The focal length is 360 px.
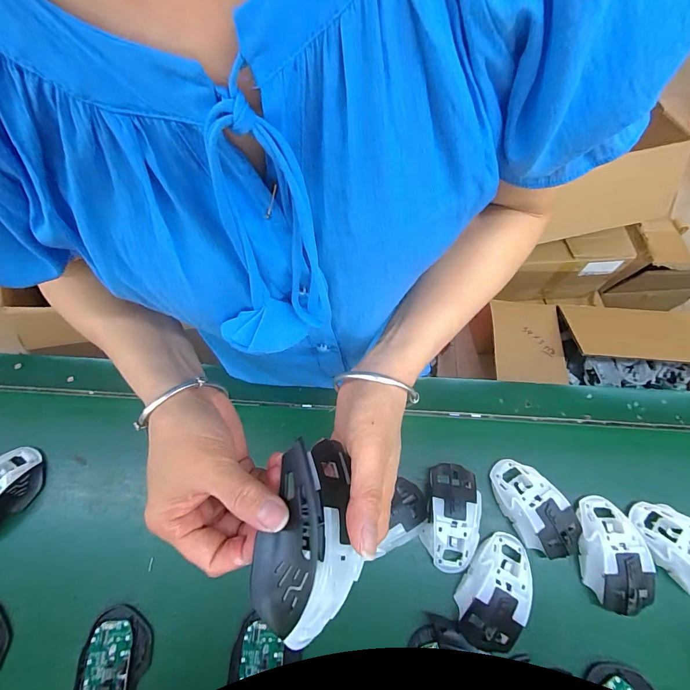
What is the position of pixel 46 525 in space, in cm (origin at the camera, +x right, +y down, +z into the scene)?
(-37.0, 22.4, 44.4)

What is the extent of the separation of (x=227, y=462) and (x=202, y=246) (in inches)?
4.73

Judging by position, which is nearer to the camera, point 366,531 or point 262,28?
point 262,28

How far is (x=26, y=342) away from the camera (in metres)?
0.527

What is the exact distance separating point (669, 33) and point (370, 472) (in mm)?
234

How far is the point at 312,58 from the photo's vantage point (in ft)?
0.440

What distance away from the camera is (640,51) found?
0.471 ft

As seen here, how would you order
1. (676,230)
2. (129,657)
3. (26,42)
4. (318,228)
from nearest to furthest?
(26,42) < (318,228) < (129,657) < (676,230)

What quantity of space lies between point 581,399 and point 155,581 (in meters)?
0.588

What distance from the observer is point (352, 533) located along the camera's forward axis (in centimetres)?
19.5

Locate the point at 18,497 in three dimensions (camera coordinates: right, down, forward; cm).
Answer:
(-39.9, 18.6, 43.7)

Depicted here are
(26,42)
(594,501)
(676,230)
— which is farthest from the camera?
(676,230)

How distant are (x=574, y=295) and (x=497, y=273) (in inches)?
39.80

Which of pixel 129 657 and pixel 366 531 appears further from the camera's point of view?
pixel 129 657

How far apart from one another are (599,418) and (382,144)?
49.1 cm

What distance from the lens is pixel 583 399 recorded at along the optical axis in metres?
0.490

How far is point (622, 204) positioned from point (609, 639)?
107.2cm

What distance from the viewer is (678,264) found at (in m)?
1.145

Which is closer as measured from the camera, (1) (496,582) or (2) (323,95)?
(2) (323,95)

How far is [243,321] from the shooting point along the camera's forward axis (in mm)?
221

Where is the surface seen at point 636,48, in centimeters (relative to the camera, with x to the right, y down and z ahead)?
(11.7, -11.9, 14.3)

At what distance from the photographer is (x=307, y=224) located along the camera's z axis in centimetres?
18.4

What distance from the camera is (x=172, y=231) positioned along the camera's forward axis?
0.554 feet
